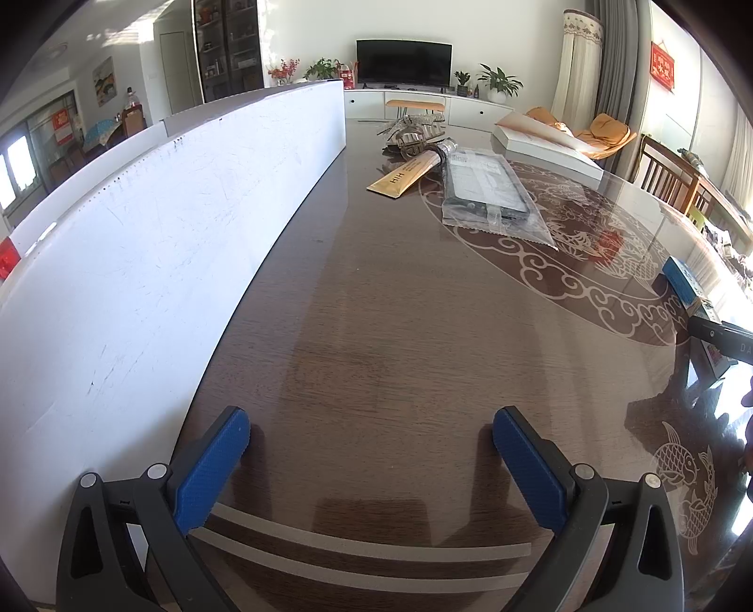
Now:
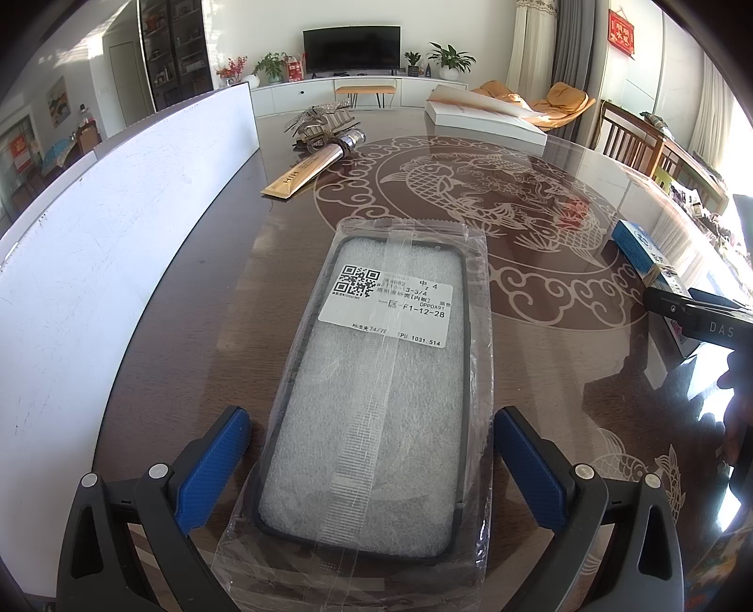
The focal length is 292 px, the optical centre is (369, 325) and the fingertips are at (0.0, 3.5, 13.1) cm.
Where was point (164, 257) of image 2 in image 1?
[274, 230]
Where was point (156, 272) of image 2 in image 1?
[266, 245]
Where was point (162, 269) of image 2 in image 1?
[270, 243]
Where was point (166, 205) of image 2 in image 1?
[283, 178]
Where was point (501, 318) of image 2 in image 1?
[596, 327]
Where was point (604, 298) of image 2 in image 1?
[660, 321]
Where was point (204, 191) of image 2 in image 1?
[307, 175]
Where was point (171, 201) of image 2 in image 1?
[287, 176]
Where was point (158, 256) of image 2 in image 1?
[269, 229]
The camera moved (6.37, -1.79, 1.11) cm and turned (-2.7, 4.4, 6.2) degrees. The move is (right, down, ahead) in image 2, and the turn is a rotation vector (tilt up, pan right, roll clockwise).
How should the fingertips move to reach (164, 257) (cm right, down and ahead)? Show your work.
Match in image 1: (274, 230)
Lens distortion: too large to triangulate
Depth: about 17.7 cm
Right of the camera: about -15.6 cm
Down from the camera: about -5.2 cm
From the fingertips = (right, down, depth) - fingertips = (-15.6, -5.2, 17.7) - (0.0, 3.5, 13.1) = (-15.6, -8.7, 4.6) cm
Between the fingers? no
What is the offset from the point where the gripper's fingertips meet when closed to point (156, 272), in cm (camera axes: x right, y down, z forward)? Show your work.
Match in image 1: (266, 245)
Lens distortion: too large to triangulate
Depth: about 16.9 cm
Right of the camera: about -15.7 cm
Down from the camera: about -3.9 cm
From the fingertips = (right, down, depth) - fingertips = (-15.7, -3.9, 16.9) - (0.0, 3.5, 13.1) = (-15.7, -7.4, 3.8) cm
Between the fingers? no
